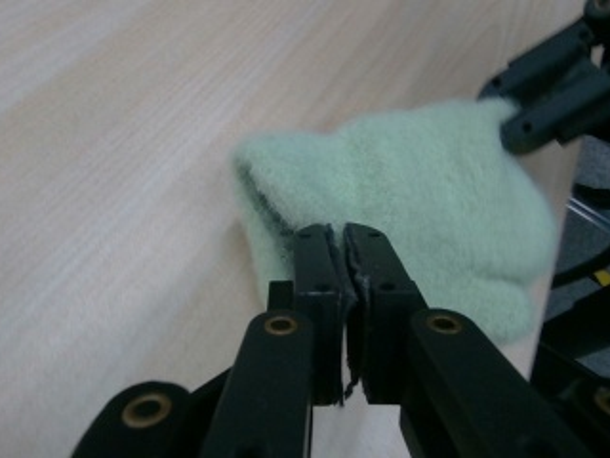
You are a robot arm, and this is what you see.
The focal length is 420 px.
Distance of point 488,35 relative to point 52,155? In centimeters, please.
21.4 cm.
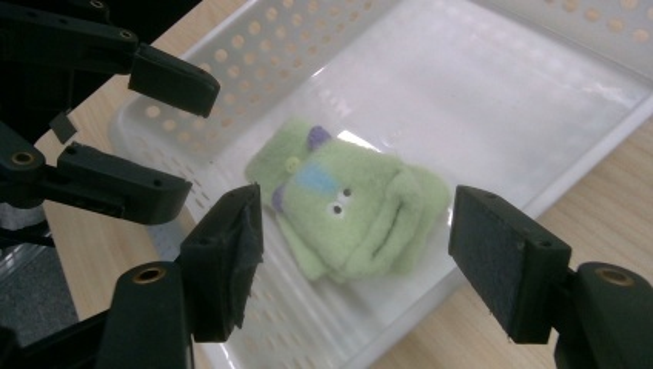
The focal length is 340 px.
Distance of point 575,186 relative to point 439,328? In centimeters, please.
11.5 cm.
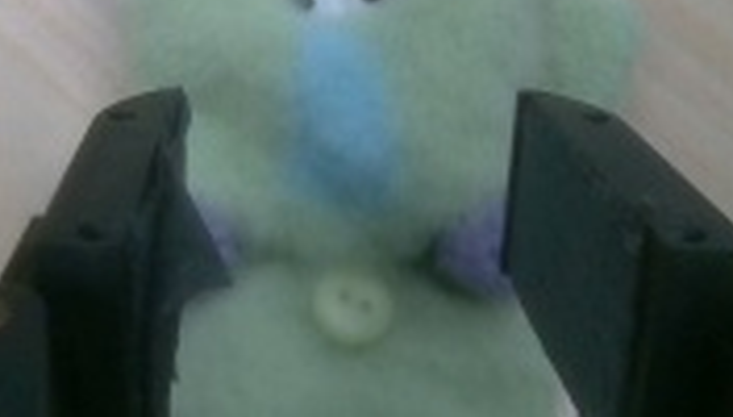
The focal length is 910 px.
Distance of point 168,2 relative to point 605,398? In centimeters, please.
10.2 cm.
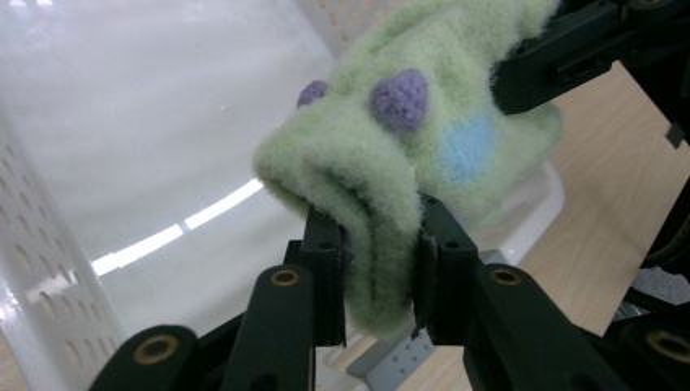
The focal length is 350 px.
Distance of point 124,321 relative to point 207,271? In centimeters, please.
4.0 cm.
